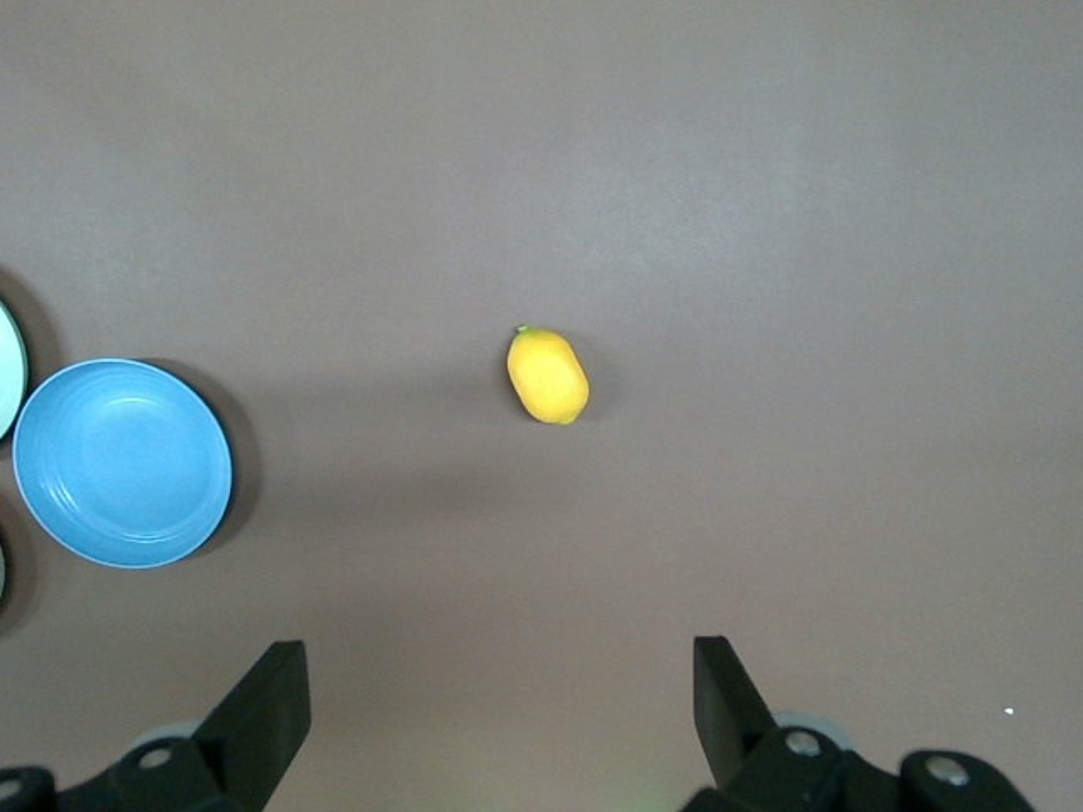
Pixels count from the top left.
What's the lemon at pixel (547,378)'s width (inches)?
2.3 inches
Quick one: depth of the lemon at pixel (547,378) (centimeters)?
53.8 centimeters
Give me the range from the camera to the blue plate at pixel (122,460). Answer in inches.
23.8 inches
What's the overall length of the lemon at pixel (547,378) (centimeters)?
9.4 centimeters
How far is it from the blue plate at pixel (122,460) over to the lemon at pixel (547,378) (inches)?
16.0 inches
